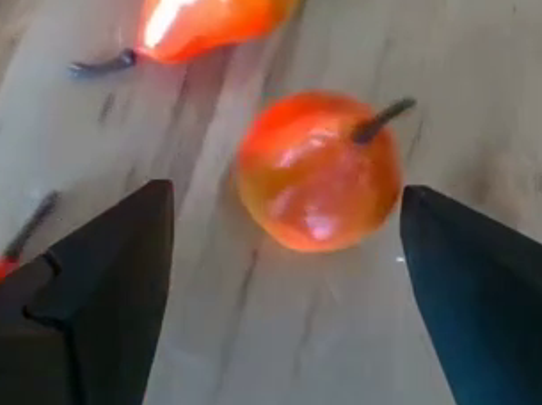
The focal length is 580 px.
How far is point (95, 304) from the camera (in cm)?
6.4
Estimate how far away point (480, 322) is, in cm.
7.8
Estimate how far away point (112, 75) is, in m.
0.124
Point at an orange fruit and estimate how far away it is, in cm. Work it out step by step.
Location: (318, 171)
Opposite edges: (236, 163), (401, 180)
Apparent span = √((401 − 236)² + (180 − 163)²) = 166 px
True span ≈ 3.2 cm
Depth = focal length × true span / apparent span = 580 × 3.2 / 166 = 11.2 cm
